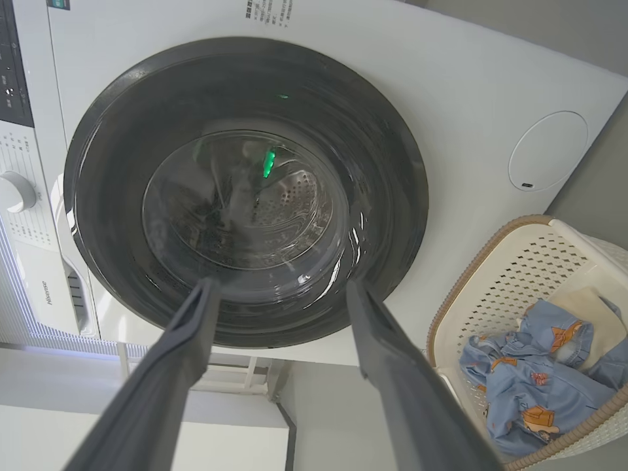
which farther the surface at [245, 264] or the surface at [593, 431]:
the surface at [245, 264]
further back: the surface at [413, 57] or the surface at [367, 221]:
the surface at [367, 221]
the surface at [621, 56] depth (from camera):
436 millimeters
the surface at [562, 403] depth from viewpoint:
341 millimeters
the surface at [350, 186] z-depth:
408 millimeters
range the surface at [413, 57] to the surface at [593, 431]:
390 millimeters
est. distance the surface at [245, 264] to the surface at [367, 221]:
211 millimeters
